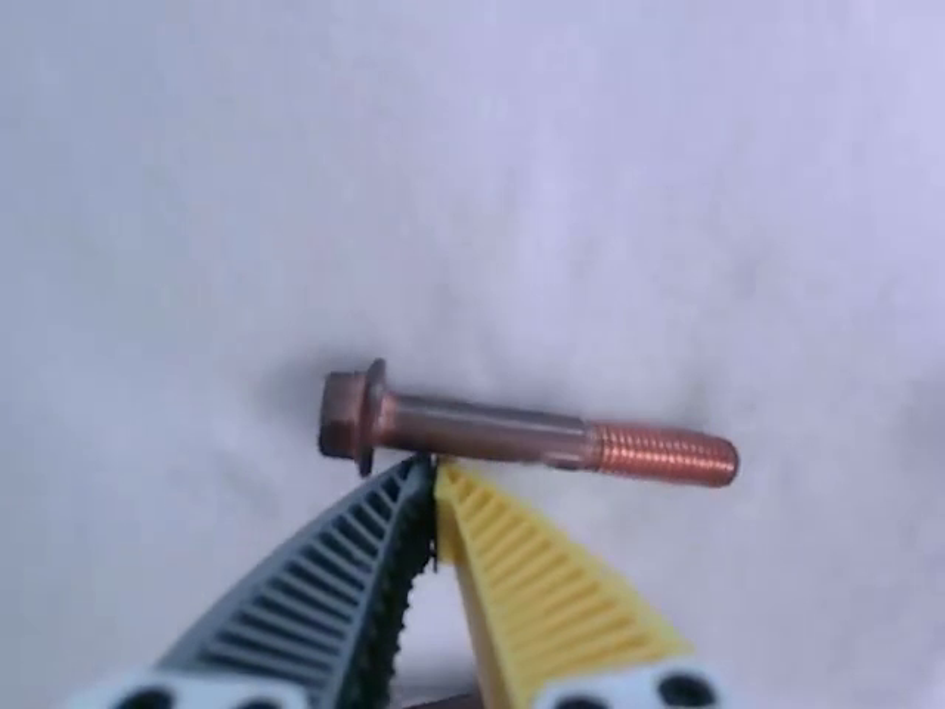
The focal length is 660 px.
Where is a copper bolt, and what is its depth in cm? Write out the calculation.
Position in the image: (489, 427)
Opposite edges: (320, 415), (679, 427)
Size in pixels = √((679 - 320)² + (427 - 415)²) = 359 px
Actual size ≈ 6.7 cm
Depth = focal length · actual size / size in pixels = 660 · 6.7 / 359 = 12.3 cm
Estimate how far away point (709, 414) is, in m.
0.13
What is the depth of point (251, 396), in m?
0.12
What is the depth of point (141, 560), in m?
0.14
